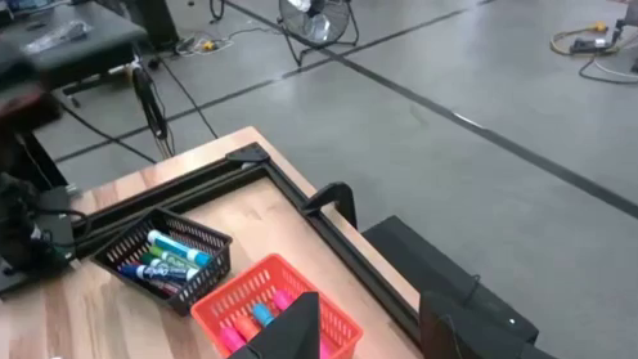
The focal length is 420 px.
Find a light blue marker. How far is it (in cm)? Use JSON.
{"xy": [157, 238], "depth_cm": 56.1}
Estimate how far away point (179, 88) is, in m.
3.138
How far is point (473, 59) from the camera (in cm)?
284.6
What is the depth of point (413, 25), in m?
3.461
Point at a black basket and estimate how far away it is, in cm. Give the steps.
Position in the image: (124, 251)
Edge pixels: (144, 292), (187, 218)
Size in pixels = √((187 − 144)² + (292 − 218)²) = 86 px
Real size ≈ 10.8 cm
Distance = focal length × real size / size in pixels = 420 × 10.8 / 86 = 52.7 cm
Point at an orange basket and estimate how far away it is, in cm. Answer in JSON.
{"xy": [272, 276], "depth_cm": 48.3}
